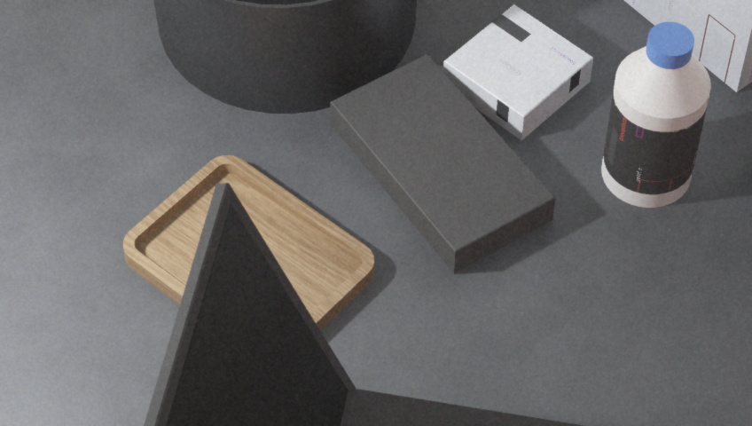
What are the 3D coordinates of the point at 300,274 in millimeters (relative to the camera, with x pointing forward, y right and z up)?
(1302, -51, -42)

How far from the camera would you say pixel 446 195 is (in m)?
1.312

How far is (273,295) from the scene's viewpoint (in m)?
1.132

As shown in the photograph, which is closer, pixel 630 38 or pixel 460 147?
pixel 460 147

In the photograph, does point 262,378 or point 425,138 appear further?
point 425,138

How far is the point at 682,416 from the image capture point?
124.0 centimetres

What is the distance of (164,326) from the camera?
1.280 m

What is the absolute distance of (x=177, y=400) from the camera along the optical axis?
1.014 metres

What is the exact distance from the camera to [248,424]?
3.578 feet

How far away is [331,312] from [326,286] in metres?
0.026

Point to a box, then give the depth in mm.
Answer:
(519, 71), 1378 mm

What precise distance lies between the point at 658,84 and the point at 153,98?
1.228 feet

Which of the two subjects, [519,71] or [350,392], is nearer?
[350,392]

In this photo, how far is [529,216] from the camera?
1.309 m

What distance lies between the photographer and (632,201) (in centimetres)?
133.8

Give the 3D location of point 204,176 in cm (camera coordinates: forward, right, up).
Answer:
(133.8, -11.9, 2.6)

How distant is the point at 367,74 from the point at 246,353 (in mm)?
351

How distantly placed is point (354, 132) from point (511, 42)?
5.51 inches
